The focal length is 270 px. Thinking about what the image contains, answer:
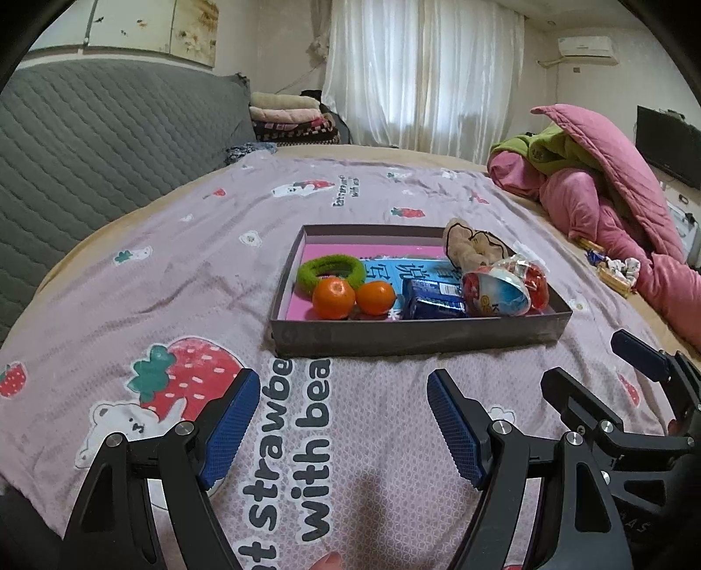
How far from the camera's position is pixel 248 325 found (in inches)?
9.75

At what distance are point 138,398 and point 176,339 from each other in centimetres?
7.0

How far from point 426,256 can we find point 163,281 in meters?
0.36

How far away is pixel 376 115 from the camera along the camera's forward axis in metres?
2.25

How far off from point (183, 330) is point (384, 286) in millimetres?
197

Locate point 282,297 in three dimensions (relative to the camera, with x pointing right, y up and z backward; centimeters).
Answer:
(-6.0, 0.3, -25.1)

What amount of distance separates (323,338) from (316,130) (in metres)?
1.92

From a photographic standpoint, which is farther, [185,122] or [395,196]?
[185,122]

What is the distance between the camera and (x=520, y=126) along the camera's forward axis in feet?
7.08

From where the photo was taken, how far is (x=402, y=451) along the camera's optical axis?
156mm

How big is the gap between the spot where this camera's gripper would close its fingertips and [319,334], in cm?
8.3

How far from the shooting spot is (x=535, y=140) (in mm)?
684

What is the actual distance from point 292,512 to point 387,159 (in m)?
1.27

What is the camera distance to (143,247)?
1.213ft

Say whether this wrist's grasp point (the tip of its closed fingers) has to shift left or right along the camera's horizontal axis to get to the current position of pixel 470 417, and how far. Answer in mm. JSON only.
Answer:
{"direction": "right", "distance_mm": 42}

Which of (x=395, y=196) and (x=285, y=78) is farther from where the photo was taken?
(x=285, y=78)

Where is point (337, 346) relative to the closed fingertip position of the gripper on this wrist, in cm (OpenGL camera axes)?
(-0.7, -0.2, -8.7)

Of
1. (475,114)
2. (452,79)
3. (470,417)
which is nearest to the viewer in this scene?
(470,417)

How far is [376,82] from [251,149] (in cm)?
183.7

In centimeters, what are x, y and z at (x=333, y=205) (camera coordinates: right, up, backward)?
(-2.6, 19.5, -53.3)

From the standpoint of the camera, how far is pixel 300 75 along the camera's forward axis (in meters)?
1.98

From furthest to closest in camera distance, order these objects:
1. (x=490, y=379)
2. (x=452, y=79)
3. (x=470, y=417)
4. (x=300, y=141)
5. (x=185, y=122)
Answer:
(x=452, y=79)
(x=300, y=141)
(x=185, y=122)
(x=490, y=379)
(x=470, y=417)

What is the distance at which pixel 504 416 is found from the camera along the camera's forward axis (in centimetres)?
17.1

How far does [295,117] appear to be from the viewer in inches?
61.20

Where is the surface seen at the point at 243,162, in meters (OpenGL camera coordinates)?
(-0.376, 0.506, -0.848)

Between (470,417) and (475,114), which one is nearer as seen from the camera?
(470,417)

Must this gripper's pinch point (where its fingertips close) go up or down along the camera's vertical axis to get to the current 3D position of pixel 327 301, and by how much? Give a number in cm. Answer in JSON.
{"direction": "up", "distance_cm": 3.4}
